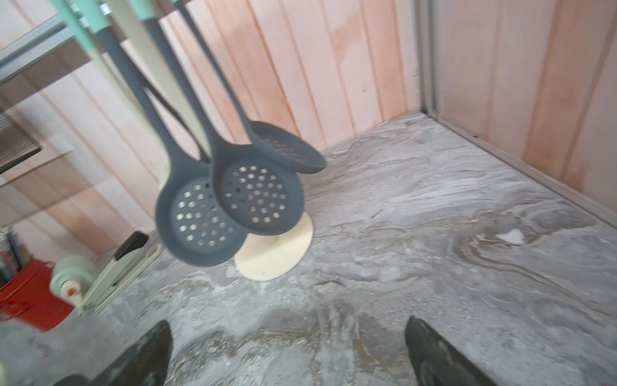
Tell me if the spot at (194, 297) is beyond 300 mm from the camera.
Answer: Yes.
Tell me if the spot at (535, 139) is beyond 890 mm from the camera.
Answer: No.
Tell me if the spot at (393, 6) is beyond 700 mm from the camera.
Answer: No.
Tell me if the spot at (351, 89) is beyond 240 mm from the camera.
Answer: Yes.
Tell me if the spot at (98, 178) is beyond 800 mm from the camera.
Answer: No.
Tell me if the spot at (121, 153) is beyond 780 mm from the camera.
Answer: No.
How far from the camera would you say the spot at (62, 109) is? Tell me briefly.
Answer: 448 mm.
